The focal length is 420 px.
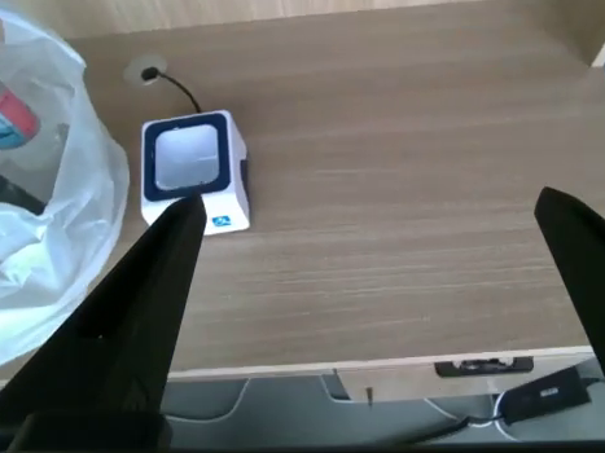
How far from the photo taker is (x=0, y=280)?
374mm

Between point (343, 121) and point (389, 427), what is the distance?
0.872 m

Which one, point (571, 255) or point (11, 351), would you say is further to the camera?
point (11, 351)

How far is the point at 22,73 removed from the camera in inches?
19.30

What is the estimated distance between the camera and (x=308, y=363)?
393 mm

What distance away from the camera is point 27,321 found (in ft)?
1.325

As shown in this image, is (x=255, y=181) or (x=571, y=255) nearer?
(x=571, y=255)

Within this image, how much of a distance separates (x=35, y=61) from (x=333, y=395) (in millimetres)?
961

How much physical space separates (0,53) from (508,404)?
3.988 feet

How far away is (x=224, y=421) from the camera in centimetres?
109.7

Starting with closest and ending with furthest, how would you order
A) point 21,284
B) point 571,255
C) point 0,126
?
point 571,255
point 21,284
point 0,126

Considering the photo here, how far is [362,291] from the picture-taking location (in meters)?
0.418

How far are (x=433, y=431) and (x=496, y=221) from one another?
836 mm

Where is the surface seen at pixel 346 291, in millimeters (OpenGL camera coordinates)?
(45, -65, -420)

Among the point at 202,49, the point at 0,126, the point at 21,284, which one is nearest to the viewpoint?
the point at 21,284

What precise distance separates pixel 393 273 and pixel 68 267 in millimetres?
306

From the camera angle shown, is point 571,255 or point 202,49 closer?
point 571,255

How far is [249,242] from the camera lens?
1.496ft

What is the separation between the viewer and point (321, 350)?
1.300ft

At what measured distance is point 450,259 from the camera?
42.1 centimetres

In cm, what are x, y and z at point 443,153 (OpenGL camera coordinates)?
(16.4, 8.5, -47.9)

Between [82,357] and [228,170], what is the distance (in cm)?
36.4

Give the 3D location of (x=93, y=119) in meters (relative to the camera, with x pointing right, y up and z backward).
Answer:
(-0.213, 0.110, -0.451)
